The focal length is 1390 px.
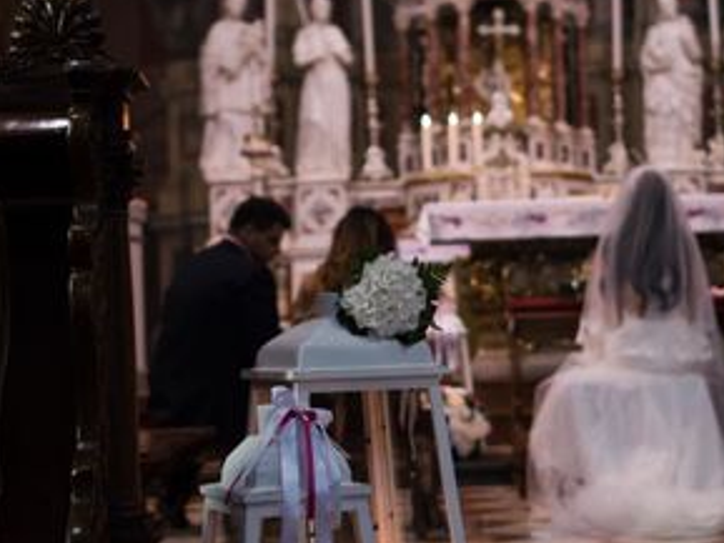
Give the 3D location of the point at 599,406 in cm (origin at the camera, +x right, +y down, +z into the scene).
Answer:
(101, 57, 582)

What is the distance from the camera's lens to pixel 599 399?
5821 mm

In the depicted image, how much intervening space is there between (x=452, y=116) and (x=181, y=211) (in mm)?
4258

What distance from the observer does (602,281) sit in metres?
5.98

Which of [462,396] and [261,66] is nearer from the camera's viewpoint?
[462,396]

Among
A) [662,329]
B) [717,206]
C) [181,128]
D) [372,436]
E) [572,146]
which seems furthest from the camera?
[181,128]

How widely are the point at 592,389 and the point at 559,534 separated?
629mm

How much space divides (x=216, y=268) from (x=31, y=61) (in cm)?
239

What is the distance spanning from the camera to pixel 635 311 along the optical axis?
5924mm

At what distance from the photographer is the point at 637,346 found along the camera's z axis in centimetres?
585

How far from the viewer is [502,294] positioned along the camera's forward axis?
845cm

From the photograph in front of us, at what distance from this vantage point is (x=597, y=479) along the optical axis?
18.8ft

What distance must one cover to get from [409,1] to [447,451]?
11.4 meters

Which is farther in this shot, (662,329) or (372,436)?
(662,329)

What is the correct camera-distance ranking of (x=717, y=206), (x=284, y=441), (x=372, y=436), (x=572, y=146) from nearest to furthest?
1. (x=284, y=441)
2. (x=372, y=436)
3. (x=717, y=206)
4. (x=572, y=146)

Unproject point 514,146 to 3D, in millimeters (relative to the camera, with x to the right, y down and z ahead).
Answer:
(1384, -1133, 12546)

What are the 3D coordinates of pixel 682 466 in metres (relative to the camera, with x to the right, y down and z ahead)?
(1.34, 0.82, 5.70)

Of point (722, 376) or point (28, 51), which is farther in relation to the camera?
point (722, 376)

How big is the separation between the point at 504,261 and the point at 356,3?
27.0ft

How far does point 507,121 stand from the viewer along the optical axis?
12.2 m

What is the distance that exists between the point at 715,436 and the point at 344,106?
9420 millimetres

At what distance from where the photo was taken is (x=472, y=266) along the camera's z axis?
8.42 metres

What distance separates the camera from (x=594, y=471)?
5776 millimetres
